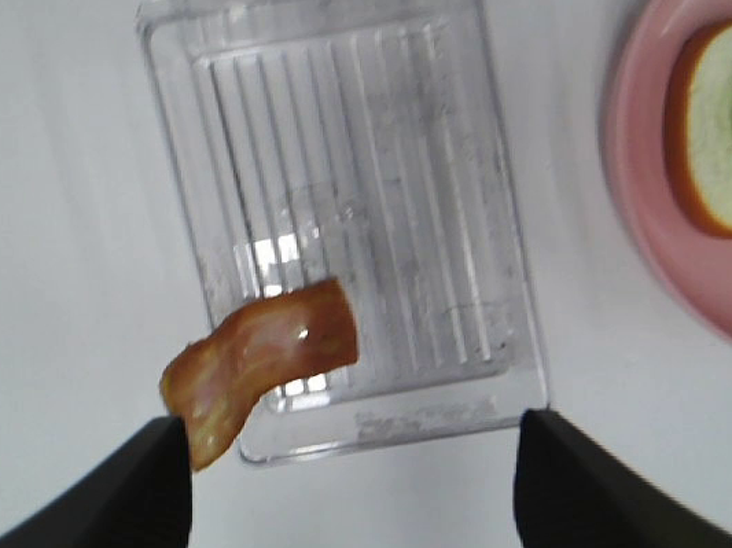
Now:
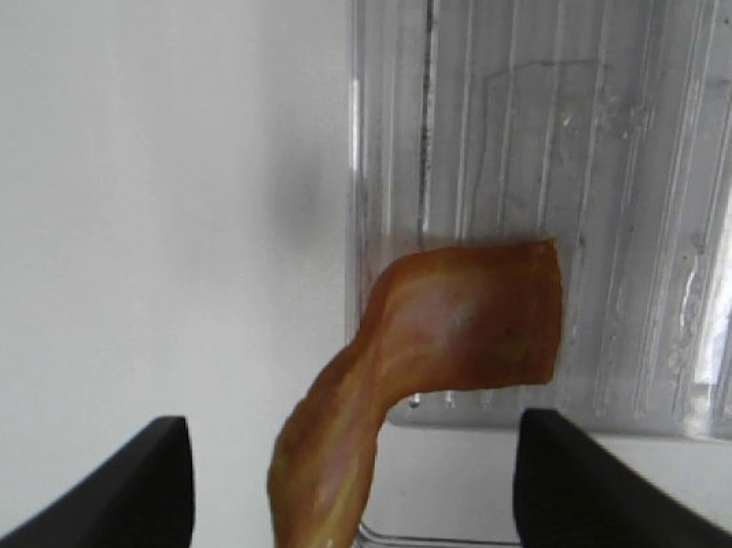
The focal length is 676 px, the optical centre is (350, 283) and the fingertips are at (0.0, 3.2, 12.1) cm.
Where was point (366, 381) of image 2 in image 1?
[225, 361]
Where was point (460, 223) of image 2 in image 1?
[283, 282]
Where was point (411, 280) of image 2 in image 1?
[257, 316]
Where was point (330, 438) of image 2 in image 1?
[198, 380]
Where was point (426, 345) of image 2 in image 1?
[278, 354]
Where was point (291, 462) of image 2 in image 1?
[172, 384]
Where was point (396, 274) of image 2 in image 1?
[243, 312]
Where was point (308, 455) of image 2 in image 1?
[184, 384]
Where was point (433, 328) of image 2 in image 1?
[281, 344]
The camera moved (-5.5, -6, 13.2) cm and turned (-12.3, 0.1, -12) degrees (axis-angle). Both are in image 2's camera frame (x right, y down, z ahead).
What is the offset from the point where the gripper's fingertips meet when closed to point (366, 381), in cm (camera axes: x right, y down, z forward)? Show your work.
Match in image 1: (225, 361)
Lens distortion: small
Without the rotation = (225, 361) rotated by (12.3, -0.1, 12) degrees = (225, 188)
Disparity in y = 188 - 381 = -193 px
Pixels from centre = 188 - 283 = -95 px
Depth = (focal length * move down - pixels from centre * move ahead) / disparity = (676 * (-6) - (-95) * 13.2) / (-193) = (-4056 - (-1254)) / (-193) = -2802 / (-193) = 14.5 cm
Right of the camera = (x - centre x) * depth / focal length = (366 - 350) * 14.5 / 676 = 0.3 cm
Down from the camera = (y - centre y) * depth / focal length = (381 - 283) * 14.5 / 676 = 2.1 cm
From the fingertips = (right, down, depth) - fingertips = (0.3, 2.1, 14.5) - (0.0, 3.2, 12.1) = (0.3, -1.1, 2.4) cm
If I closed now, would that point be between the fingertips? no
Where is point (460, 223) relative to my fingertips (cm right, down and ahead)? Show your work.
Match in image 1: (283, 282)
Lens distortion: small
Without the rotation = (283, 282) rotated by (12.3, -0.1, 12) degrees = (297, 121)
Disparity in x = 297 - 460 = -163 px
Pixels from centre = 297 - 350 = -53 px
Depth = (focal length * move right - pixels from centre * move ahead) / disparity = (676 * (-5.5) - (-53) * 13.2) / (-163) = (-3718 - (-699.6)) / (-163) = -3018.4 / (-163) = 18.5 cm
Right of the camera = (x - centre x) * depth / focal length = (460 - 350) * 18.5 / 676 = 3.0 cm
Down from the camera = (y - centre y) * depth / focal length = (223 - 283) * 18.5 / 676 = -1.6 cm
From the fingertips = (right, down, depth) - fingertips = (3.0, -1.6, 18.5) - (0.0, 3.2, 12.1) = (3.0, -4.8, 6.4) cm
If I closed now, would that point be between the fingertips? no
